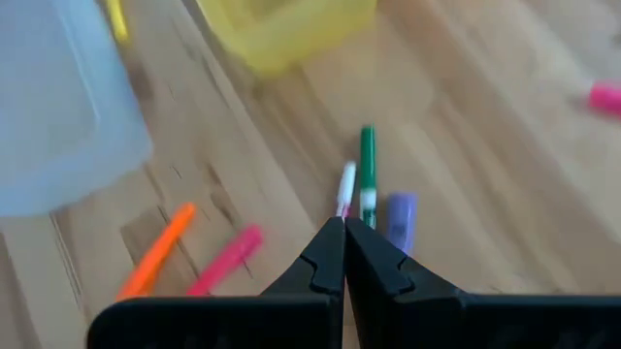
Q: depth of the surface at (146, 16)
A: 0.275 metres
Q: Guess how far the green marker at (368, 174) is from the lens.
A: 0.218 metres
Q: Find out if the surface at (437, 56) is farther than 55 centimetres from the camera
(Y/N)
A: N
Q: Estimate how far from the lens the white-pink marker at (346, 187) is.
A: 0.219 metres
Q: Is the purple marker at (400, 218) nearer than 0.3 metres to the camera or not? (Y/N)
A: Y
